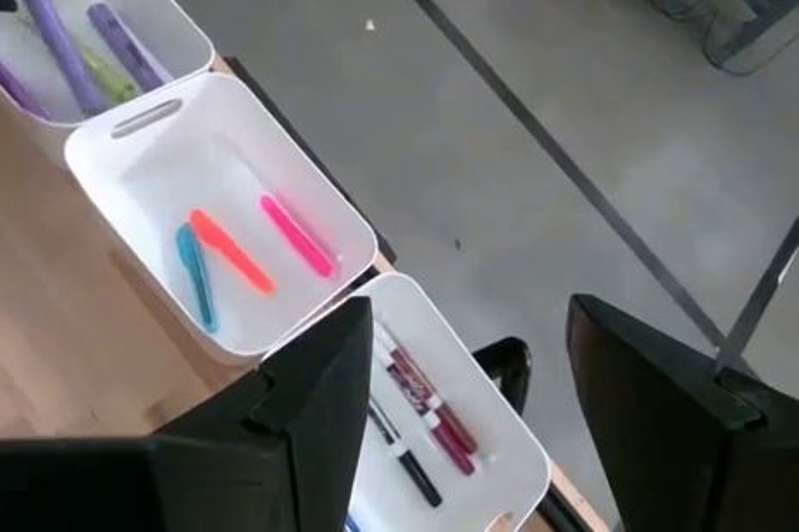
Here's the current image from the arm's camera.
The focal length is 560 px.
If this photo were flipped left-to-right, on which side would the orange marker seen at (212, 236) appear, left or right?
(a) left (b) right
b
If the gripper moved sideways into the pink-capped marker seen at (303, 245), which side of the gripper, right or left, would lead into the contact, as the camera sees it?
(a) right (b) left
b
